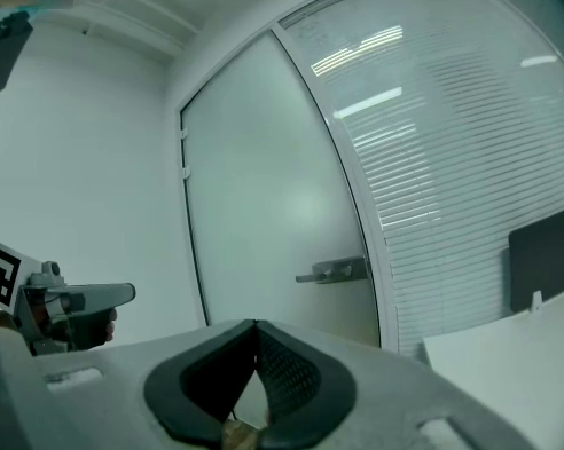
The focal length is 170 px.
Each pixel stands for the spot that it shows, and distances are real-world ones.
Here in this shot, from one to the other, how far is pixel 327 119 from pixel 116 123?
4.276 ft

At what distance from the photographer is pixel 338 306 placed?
51.6cm

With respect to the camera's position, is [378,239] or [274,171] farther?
[274,171]

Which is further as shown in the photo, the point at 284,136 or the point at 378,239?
the point at 284,136

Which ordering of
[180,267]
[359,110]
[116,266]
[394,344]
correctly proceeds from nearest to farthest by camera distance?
1. [394,344]
2. [359,110]
3. [116,266]
4. [180,267]

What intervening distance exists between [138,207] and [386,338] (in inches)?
50.17

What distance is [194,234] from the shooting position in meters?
0.868

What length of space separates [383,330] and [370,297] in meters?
0.110

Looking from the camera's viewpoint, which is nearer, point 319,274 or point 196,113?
point 319,274

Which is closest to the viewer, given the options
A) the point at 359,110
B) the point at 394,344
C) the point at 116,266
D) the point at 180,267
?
the point at 394,344

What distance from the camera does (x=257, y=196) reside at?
0.675m

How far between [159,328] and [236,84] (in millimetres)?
1367

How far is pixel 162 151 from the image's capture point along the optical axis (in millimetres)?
1025

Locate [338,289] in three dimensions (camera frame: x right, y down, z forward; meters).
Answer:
(0.181, 0.199, 0.518)

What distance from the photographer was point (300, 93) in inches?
23.28

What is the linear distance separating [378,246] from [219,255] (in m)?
0.652

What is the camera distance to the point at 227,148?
30.17 inches

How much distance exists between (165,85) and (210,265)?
5.891 ft

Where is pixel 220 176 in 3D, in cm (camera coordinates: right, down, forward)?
(-29.1, -23.5, 78.0)

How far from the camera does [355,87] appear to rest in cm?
48.9

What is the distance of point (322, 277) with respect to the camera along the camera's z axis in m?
0.515

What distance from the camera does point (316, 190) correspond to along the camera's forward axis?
1.856ft

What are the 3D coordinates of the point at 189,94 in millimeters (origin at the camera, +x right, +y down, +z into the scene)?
(-614, -931, 936)
